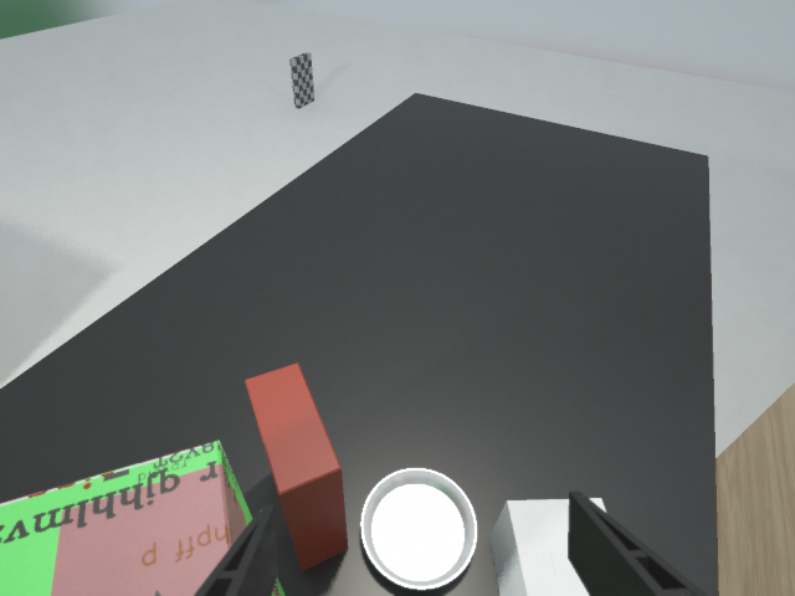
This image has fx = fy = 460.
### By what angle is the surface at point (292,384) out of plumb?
about 90 degrees

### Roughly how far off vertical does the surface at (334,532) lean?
about 0 degrees

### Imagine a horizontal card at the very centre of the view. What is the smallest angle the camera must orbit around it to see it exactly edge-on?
about 43 degrees

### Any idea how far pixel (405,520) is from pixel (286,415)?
about 12.7 cm

